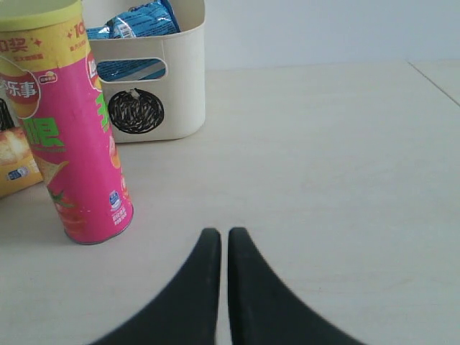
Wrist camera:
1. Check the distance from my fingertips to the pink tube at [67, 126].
191 mm.
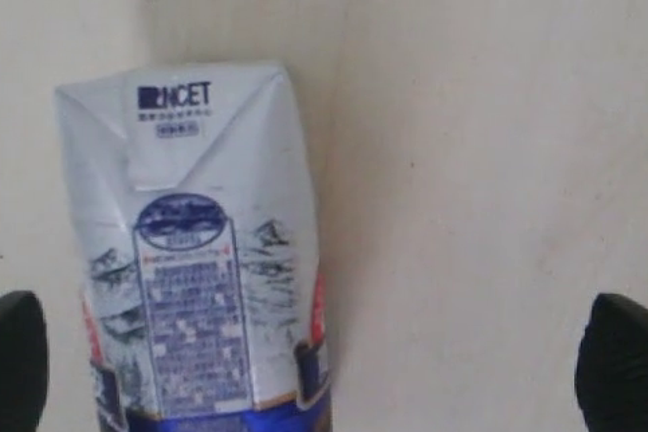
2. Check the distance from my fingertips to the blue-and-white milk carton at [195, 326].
23 mm.
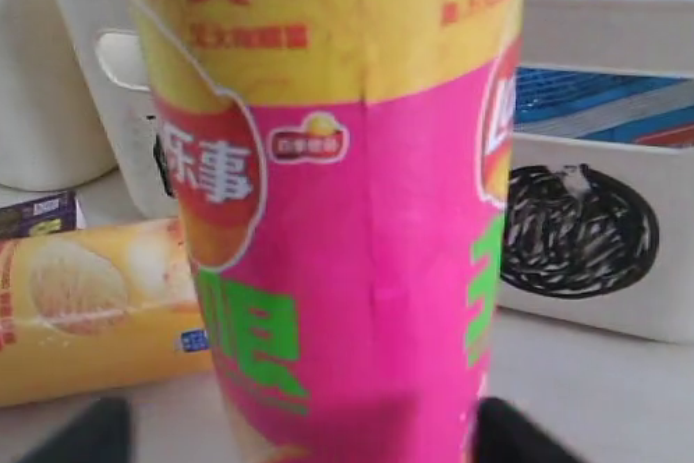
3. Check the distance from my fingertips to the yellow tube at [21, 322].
179 mm.
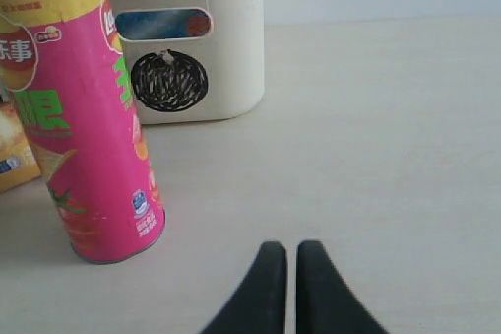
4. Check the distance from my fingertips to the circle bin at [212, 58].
332 mm.
